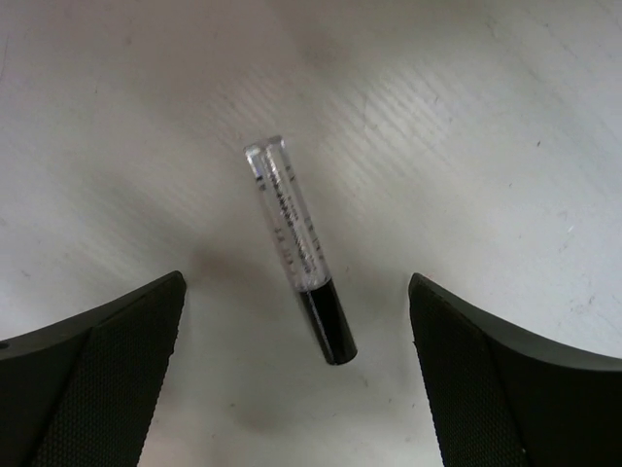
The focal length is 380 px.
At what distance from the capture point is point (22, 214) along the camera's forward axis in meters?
0.141

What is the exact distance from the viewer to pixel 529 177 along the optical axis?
0.485ft

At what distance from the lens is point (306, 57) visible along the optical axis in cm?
13.3

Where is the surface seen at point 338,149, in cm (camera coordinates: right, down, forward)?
(1.0, -3.3, 14.1)

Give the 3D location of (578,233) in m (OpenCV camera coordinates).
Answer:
(0.110, -0.003, 0.154)

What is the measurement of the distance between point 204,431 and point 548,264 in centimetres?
16.5

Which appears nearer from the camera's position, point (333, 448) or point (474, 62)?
point (474, 62)

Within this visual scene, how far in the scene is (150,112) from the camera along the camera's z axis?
0.442 feet

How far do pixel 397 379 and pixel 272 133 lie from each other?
116mm

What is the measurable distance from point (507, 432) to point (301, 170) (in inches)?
4.03

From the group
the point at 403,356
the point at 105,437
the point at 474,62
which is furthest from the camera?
the point at 403,356

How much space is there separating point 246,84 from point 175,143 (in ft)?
0.109

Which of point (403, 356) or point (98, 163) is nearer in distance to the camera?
point (98, 163)

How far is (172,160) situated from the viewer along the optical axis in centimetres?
13.9

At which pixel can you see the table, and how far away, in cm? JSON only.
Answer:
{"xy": [486, 117], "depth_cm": 14.1}

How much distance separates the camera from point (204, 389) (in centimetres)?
16.3

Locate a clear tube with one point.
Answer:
(289, 219)

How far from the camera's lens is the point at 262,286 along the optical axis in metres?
0.153

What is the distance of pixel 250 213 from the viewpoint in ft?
0.477
